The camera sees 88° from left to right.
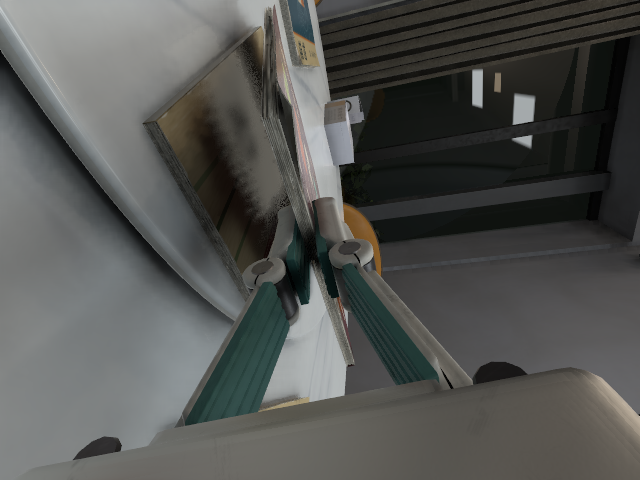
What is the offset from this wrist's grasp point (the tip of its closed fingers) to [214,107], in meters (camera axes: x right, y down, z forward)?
(-0.066, -0.085, 0.048)

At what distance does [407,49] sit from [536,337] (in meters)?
1.456

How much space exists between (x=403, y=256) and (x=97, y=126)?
7.403 ft

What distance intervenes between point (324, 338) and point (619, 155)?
231.5 centimetres

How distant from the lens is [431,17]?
149.0 centimetres

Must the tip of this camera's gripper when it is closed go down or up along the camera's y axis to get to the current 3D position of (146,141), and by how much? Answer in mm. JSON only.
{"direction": "up", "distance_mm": 45}

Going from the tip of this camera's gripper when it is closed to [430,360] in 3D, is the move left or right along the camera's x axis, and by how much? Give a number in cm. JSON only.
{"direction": "right", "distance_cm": 3.0}

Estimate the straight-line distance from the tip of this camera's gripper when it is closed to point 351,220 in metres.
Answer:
1.216

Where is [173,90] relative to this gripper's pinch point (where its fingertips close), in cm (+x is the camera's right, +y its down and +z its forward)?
(-8.0, -8.3, 1.8)

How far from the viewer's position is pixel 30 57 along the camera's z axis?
0.111m

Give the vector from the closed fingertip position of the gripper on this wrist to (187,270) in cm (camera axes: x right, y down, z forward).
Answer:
(-7.0, 2.0, 1.3)

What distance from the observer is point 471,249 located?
2195 mm

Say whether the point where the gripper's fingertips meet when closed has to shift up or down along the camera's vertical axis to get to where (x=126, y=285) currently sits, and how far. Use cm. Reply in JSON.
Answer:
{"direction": "down", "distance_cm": 2.6}

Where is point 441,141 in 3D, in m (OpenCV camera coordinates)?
(0.775, -0.628, 2.104)

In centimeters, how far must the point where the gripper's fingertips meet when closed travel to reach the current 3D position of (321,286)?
2.8

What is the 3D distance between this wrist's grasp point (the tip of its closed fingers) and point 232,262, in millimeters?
76

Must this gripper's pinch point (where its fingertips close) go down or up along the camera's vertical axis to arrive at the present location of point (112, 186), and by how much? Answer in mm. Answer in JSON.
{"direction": "up", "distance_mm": 20}

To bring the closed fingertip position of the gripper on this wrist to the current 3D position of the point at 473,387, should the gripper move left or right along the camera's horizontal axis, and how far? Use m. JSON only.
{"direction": "right", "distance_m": 0.027}

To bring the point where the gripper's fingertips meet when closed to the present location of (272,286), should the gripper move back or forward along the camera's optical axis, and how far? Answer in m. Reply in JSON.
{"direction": "back", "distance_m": 0.052}

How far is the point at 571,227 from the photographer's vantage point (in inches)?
86.55
